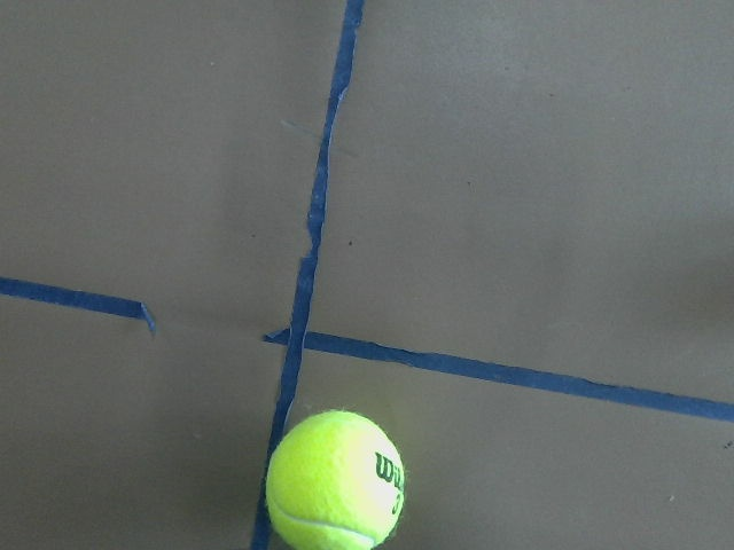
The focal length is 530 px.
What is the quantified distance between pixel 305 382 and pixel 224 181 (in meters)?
0.12

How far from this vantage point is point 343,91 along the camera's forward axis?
11.77 inches

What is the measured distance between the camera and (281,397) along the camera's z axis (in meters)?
0.30

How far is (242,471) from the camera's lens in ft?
0.99

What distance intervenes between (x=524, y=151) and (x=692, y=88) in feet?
0.32

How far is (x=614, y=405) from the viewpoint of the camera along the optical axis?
0.29 metres

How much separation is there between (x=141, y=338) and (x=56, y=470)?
3.64 inches

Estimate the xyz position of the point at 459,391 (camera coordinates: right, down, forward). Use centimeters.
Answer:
(5.1, 6.6, 29.6)

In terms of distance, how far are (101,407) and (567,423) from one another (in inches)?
10.40

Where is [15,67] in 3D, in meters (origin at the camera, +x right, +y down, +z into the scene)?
(-0.206, -0.121, 0.308)

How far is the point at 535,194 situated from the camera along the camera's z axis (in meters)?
0.29

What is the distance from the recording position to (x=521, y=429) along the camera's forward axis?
295 mm

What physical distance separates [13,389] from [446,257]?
26.3 centimetres

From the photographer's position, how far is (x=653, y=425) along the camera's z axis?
0.957ft

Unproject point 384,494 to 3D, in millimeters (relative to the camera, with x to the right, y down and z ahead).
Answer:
(7, 101, 241)

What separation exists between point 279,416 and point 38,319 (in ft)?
0.50

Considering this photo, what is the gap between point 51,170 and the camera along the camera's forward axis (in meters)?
0.31

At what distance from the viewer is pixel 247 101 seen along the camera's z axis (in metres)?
0.30
